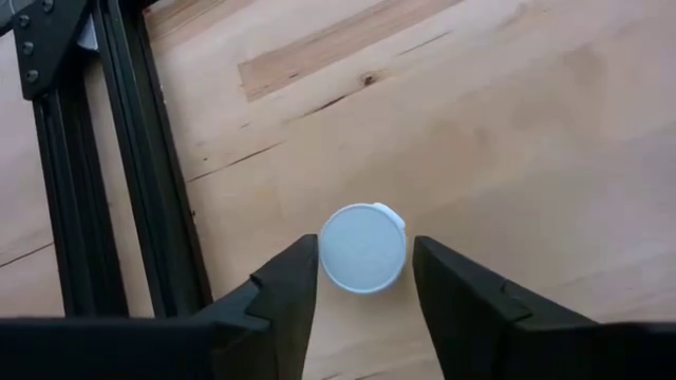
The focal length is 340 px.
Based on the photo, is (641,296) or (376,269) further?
(641,296)

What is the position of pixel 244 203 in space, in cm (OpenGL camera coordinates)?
(-5.1, -0.6, -18.2)

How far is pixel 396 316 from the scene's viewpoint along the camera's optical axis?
0.518 ft

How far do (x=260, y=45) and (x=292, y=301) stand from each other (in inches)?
6.57

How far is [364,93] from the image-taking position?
0.174 m

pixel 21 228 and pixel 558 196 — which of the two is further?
pixel 21 228

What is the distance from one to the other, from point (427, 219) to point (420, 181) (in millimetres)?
18

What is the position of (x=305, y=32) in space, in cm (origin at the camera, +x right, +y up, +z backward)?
(-1.9, 8.8, -18.7)

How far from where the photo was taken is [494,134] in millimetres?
156

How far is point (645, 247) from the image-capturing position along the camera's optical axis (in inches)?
5.37

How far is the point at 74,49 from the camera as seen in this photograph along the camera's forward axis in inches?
8.20

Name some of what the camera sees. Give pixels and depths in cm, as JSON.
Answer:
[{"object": "black frame rail", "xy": [158, 158], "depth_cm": 18.3}, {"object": "white cap", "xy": [362, 248], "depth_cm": 10.3}, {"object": "light butcher-block tabletop", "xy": [507, 126], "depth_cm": 15.5}]

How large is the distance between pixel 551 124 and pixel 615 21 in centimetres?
5.3

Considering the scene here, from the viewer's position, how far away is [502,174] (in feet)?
0.503

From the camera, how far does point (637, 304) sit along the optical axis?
0.135m

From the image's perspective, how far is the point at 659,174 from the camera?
0.138 meters

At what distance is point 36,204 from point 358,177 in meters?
0.213

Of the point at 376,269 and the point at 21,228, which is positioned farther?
the point at 21,228
